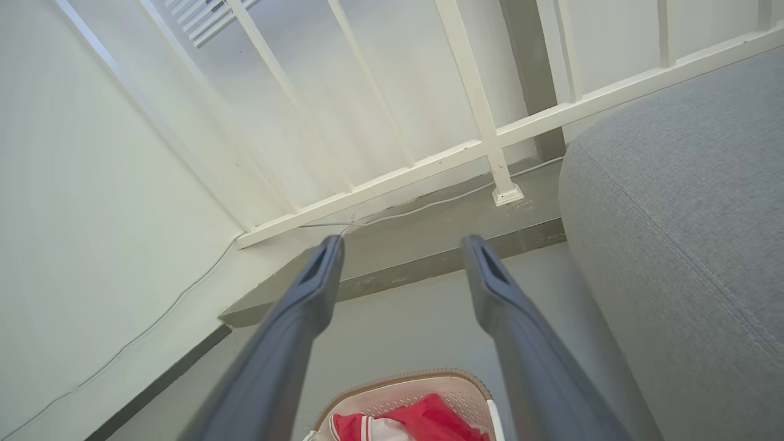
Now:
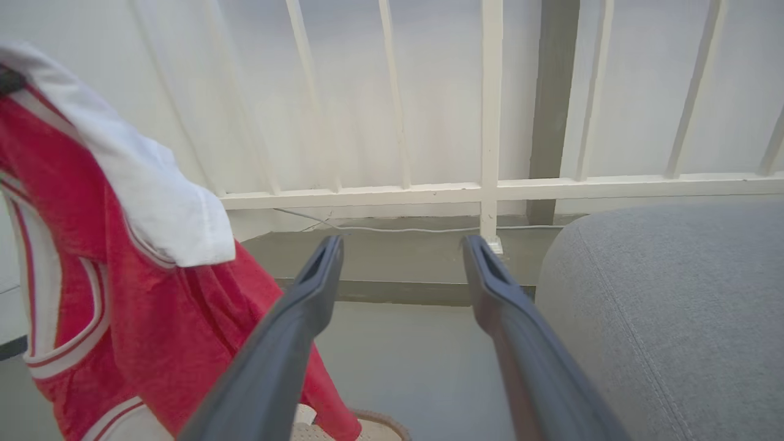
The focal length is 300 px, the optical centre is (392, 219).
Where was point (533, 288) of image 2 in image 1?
[557, 219]
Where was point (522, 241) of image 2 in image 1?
[540, 180]
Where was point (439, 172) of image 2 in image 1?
[440, 141]
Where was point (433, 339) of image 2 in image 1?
hidden
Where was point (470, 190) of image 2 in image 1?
[472, 147]
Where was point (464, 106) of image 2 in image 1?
[442, 70]
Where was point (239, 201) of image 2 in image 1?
[267, 230]
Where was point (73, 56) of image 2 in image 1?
[85, 150]
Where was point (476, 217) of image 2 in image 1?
[489, 172]
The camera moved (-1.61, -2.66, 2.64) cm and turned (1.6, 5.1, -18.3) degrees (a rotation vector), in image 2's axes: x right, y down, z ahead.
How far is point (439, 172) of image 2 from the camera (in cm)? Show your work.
In image 1: (440, 141)
Lens distortion: small
Corrected for the turn = (440, 141) rotated by (-1.6, -5.1, 18.3) degrees = (433, 165)
Disparity in y = 165 - 172 = -7 px, too small to triangulate
Depth by eye: about 98.9 cm
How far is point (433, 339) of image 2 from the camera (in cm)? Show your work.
In image 1: hidden, so can't triangulate
Depth by eye: about 66.4 cm
